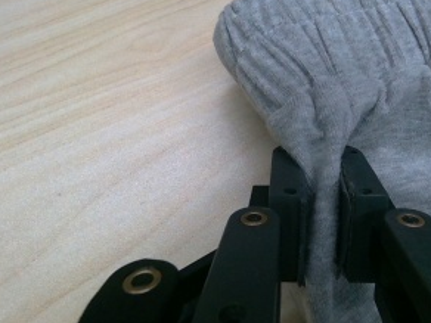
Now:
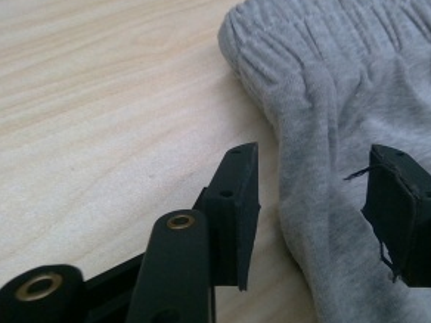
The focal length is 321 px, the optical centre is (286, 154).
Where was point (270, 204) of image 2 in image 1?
hidden
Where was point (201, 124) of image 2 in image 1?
[199, 142]
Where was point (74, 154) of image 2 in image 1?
[62, 177]
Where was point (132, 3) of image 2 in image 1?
[129, 3]
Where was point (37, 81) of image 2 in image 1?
[26, 96]
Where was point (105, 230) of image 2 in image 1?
[91, 265]
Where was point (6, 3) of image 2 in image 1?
out of view
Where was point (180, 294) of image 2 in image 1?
on the gripper
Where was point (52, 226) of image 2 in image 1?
[36, 259]
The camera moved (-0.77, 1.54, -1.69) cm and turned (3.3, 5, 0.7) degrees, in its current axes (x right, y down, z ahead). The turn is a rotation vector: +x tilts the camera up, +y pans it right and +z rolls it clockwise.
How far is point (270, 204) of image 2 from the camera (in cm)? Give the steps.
Match in image 1: hidden, so can't triangulate
Depth by eye: about 12.9 cm
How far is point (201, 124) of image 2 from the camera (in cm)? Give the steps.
Match in image 1: (199, 142)
Lens distortion: small
Corrected for the turn = (199, 142) rotated by (-3.3, -5, -0.7) degrees = (168, 162)
Shift in y = 162 - 124 = 38 px
Pixels from centre = 162 - 154 = 8 px
Depth = (focal length * move down - pixels from centre * move ahead) / shift = (321 * 1.54 - 8 * (-1.69)) / 38 = (494.34 - (-13.52)) / 38 = 507.86 / 38 = 13.4 cm
